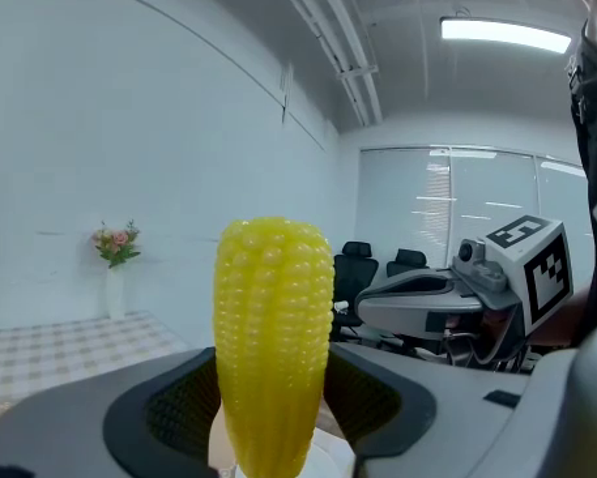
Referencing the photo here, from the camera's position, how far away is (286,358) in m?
0.083

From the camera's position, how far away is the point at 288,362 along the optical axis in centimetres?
8.3

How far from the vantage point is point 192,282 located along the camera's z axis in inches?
34.53

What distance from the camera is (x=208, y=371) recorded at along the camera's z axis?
3.21 inches

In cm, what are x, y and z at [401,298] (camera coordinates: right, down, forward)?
(8.9, 4.9, 15.7)

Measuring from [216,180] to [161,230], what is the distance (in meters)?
0.397

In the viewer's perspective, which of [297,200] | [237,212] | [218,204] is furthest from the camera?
[297,200]

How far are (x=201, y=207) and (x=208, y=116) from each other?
0.478 m

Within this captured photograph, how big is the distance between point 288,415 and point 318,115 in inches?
96.93

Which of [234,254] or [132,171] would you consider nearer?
[234,254]

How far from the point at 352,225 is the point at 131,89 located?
2.524m

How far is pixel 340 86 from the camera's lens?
8.795 feet

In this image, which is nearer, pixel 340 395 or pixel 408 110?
pixel 340 395

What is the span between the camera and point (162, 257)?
72.9 centimetres

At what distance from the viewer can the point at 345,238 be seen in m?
2.628

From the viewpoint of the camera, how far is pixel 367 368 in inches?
3.03

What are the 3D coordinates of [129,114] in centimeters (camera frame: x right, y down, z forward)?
(-62.7, -50.6, 52.5)
